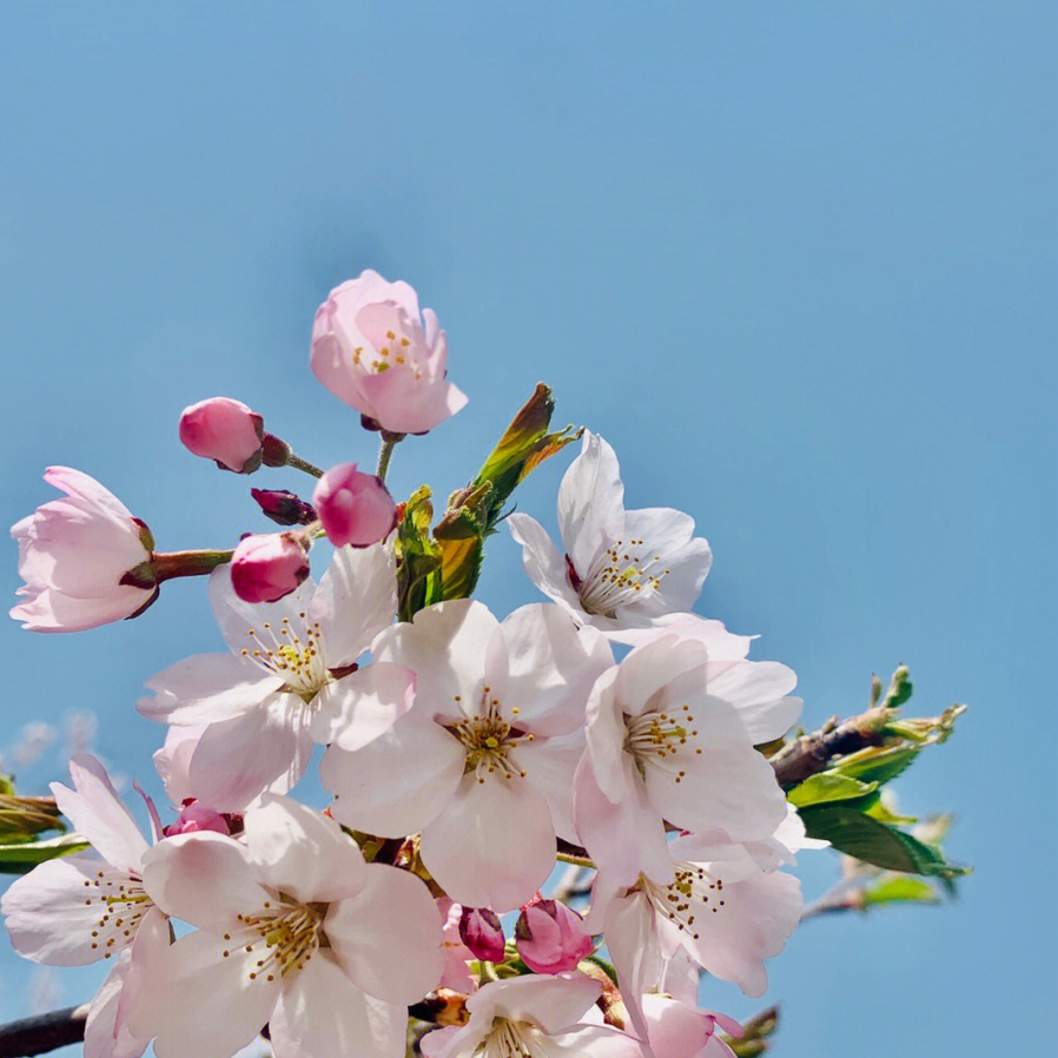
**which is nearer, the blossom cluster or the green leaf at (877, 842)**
the blossom cluster

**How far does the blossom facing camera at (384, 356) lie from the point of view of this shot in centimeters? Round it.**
18 cm

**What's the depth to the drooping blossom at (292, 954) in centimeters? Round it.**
18 cm

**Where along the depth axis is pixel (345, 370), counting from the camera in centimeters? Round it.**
18 cm

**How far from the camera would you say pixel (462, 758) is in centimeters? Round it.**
18 cm

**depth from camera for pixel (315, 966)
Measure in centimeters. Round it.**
18 cm

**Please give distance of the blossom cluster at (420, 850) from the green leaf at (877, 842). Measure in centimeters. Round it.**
9 cm

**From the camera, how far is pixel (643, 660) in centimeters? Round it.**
18 cm

